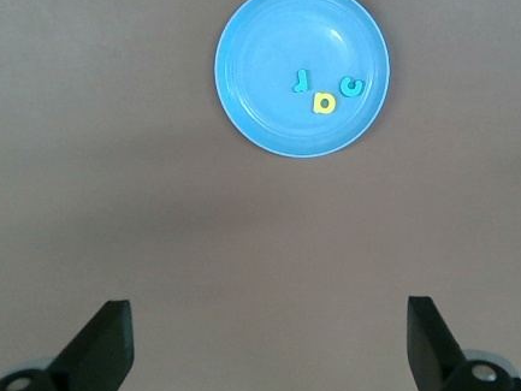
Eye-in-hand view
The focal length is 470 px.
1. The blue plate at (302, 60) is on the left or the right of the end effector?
right
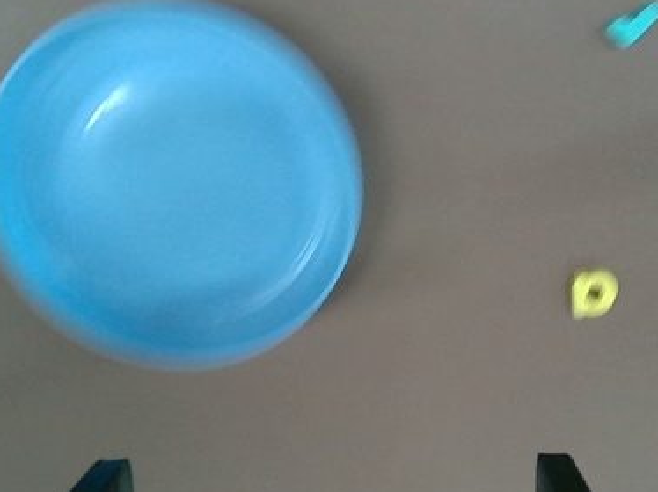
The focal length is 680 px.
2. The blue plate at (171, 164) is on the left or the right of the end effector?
left
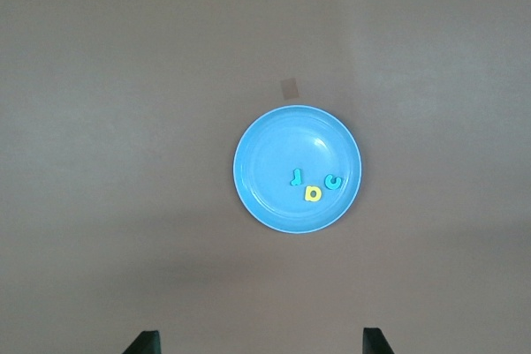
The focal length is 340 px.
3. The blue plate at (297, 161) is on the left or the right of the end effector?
right
